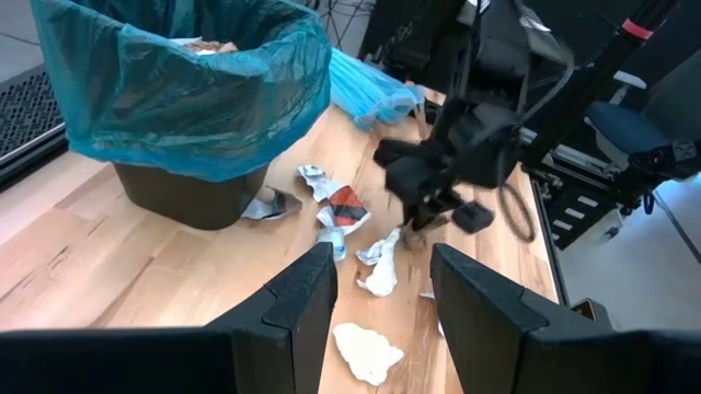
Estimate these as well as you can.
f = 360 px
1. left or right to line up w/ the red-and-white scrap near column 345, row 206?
left
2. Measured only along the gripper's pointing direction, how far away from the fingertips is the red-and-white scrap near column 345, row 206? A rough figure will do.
0.37m
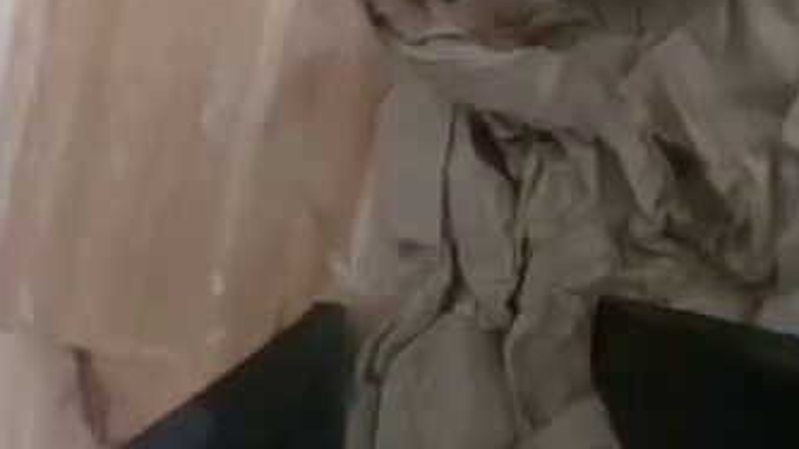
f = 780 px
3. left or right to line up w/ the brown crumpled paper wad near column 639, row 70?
right
